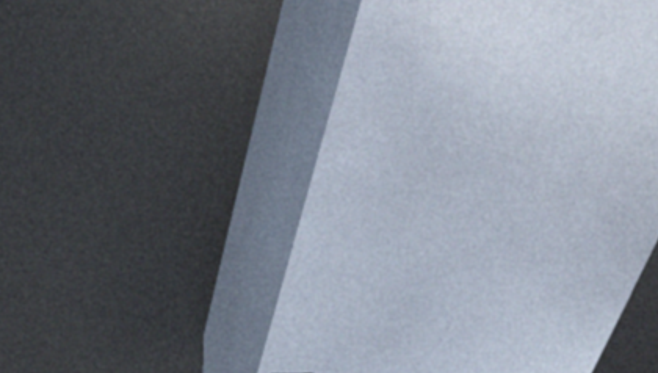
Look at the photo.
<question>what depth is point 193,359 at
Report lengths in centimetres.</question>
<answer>19.9</answer>
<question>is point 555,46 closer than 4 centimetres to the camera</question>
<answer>no</answer>
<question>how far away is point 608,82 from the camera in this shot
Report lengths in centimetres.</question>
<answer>9.8</answer>
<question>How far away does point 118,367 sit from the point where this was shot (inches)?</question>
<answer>7.7</answer>
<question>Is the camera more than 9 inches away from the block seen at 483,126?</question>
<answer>no</answer>
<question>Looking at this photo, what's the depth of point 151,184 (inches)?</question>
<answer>6.9</answer>
